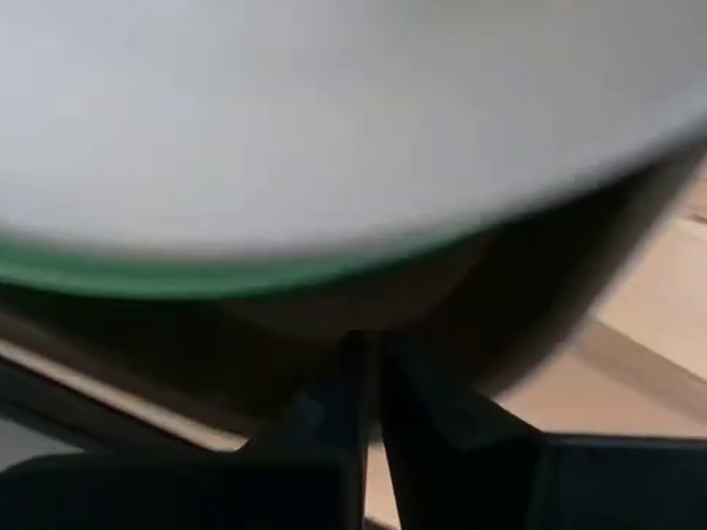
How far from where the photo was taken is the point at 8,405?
127 millimetres

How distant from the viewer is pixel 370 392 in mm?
76

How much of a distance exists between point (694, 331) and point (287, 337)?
11.0cm

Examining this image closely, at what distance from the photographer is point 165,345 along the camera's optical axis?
125 mm

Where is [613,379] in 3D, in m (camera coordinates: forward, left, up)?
(0.138, -0.073, -0.032)

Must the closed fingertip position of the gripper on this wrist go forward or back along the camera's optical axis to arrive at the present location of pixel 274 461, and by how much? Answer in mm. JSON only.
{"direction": "back", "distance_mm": 76}

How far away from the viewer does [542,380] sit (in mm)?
138

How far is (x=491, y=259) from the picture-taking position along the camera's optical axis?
0.409 ft

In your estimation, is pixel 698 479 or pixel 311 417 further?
pixel 311 417

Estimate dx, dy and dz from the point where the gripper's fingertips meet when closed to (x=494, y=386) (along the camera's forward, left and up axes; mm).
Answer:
(19, -33, -13)

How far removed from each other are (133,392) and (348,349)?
0.241ft

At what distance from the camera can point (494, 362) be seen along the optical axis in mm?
127

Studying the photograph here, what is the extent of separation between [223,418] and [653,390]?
0.12 metres

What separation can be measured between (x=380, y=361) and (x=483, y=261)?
0.165 feet

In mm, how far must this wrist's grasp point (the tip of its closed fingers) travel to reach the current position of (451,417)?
46

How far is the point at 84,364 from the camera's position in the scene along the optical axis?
126 millimetres

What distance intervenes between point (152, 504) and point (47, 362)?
11.6cm

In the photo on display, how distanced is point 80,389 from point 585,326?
0.14 m

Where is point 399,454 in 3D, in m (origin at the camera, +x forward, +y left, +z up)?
(0.079, -0.008, -0.031)

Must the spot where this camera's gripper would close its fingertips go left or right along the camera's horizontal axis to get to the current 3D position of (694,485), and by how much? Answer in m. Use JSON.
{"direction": "right", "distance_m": 0.021}

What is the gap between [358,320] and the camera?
12.7cm

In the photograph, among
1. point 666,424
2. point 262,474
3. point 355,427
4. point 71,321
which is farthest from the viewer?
point 666,424

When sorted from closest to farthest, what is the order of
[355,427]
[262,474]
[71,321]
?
[262,474] < [355,427] < [71,321]

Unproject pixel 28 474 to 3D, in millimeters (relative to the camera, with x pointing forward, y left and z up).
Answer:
(32, 23, -15)

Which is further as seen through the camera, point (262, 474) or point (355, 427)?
point (355, 427)

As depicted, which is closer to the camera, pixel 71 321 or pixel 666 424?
pixel 71 321

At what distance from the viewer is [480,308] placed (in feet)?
0.41
